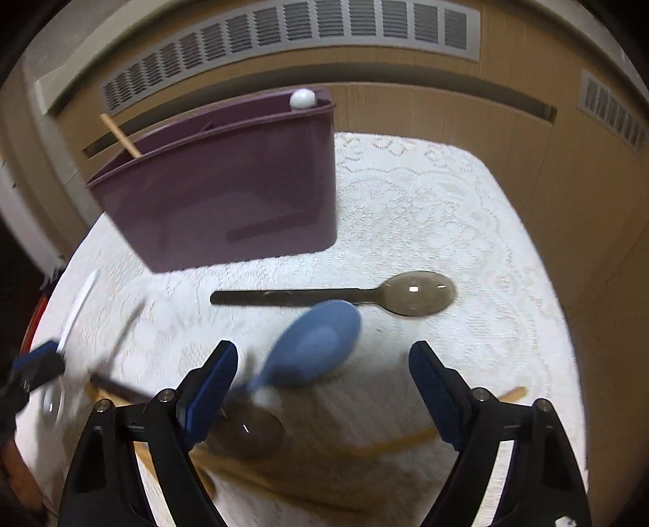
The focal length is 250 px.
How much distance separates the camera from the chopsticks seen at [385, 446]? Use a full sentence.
The estimated depth of the chopsticks seen at [385, 446] from the camera is 10.5 cm.
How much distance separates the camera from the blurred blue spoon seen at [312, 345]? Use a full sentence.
The estimated depth of the blurred blue spoon seen at [312, 345] from the camera is 13.2 cm.
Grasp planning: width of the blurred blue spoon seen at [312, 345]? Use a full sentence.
The true width of the blurred blue spoon seen at [312, 345] is 3.6 cm.
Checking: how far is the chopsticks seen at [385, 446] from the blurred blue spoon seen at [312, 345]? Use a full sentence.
The chopsticks seen at [385, 446] and the blurred blue spoon seen at [312, 345] are 6.9 cm apart.
